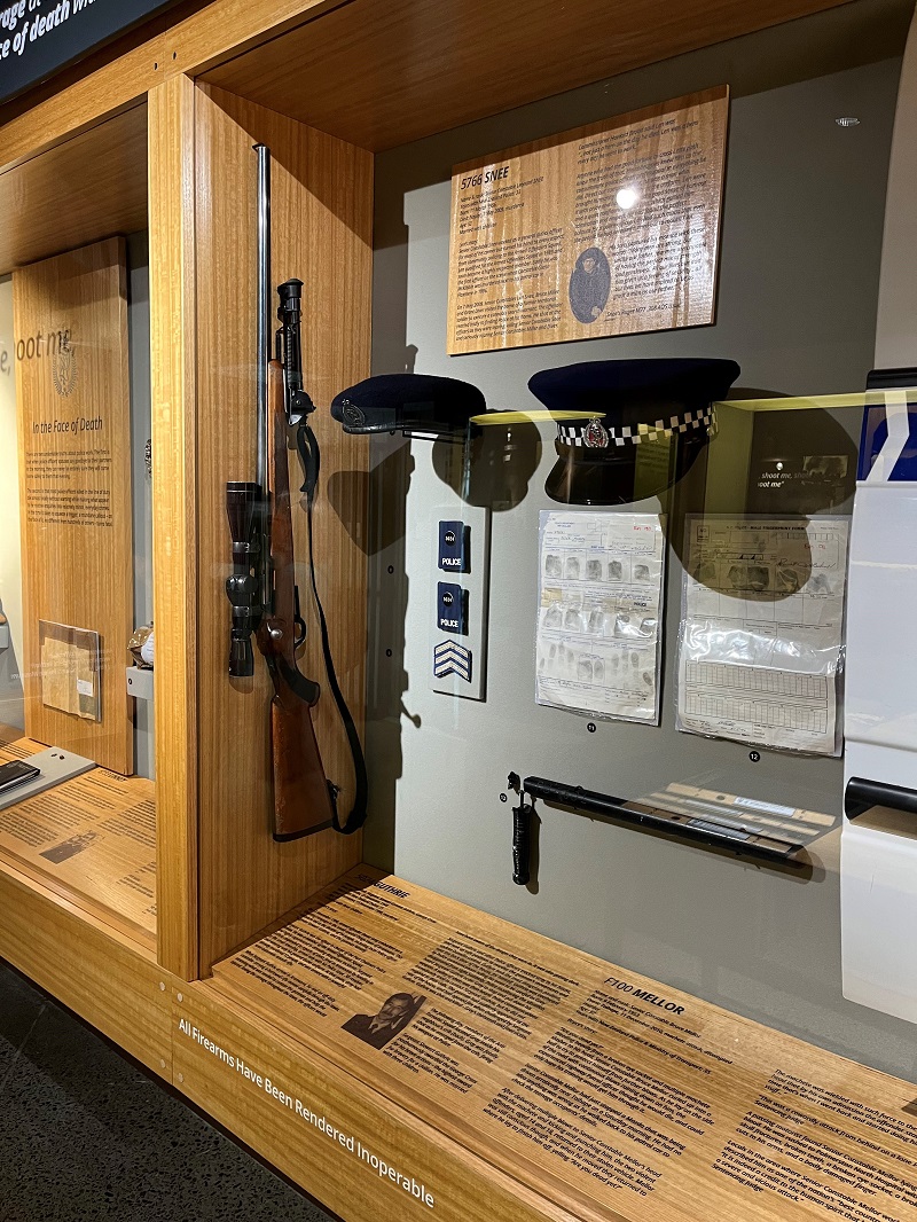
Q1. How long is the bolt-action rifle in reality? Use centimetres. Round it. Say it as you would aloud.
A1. One hundred six centimetres

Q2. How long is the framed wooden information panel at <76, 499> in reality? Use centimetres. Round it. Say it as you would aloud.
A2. Ninety-three centimetres

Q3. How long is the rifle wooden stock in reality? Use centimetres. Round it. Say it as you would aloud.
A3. Seventy-five centimetres

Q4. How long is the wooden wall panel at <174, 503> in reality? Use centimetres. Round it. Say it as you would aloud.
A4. One hundred thirty-one centimetres

